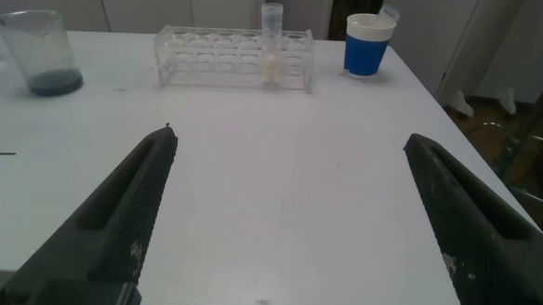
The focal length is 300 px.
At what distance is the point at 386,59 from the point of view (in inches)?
23.24

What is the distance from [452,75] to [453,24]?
27.3cm

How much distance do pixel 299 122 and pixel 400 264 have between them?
0.727ft

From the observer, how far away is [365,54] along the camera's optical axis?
49.5 centimetres

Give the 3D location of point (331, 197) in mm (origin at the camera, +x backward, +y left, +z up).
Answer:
(-316, -62, -47)

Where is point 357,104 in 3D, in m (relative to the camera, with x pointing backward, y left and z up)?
(-0.459, -0.130, 0.072)

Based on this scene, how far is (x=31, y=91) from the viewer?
452mm

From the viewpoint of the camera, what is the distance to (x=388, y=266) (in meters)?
0.260

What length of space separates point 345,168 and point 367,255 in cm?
11.0

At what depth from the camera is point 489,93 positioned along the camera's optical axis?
184.5 cm

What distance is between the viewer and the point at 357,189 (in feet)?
1.072

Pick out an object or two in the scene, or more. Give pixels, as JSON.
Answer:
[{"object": "beaker", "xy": [37, 51]}]

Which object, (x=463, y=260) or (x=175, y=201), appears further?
(x=175, y=201)

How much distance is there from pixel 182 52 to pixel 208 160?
8.17 inches

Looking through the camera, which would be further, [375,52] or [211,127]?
[375,52]

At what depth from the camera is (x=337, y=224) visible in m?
0.291

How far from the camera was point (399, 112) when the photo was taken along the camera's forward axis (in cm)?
44.4
